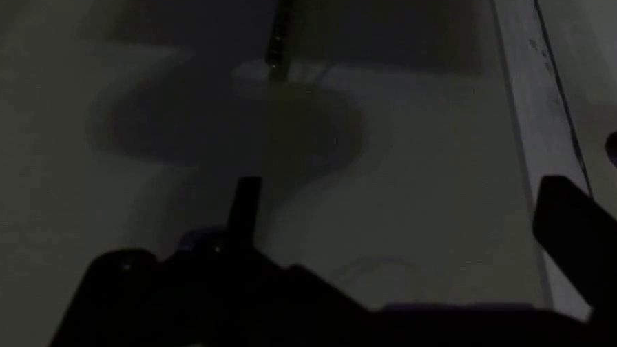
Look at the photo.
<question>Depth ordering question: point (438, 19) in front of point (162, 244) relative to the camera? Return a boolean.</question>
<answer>False</answer>
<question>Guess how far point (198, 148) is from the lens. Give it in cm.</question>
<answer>The camera is 51.9 cm from point (198, 148).</answer>
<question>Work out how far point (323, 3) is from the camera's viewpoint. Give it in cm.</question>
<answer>It's roughly 65.1 cm from the lens.</answer>
